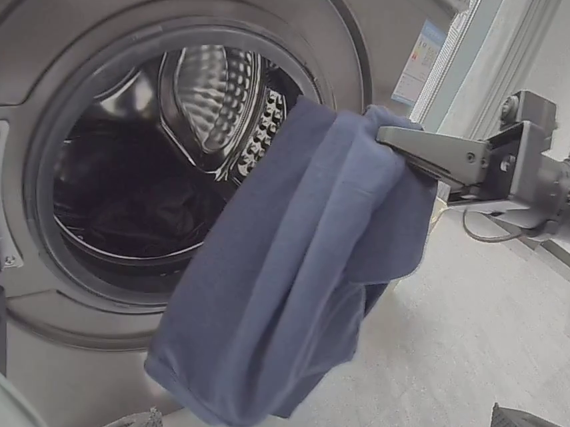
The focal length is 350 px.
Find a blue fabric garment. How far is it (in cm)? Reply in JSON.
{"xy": [331, 216], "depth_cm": 22.0}
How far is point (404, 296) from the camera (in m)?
1.172
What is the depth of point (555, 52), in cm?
178.9
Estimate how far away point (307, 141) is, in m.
0.247
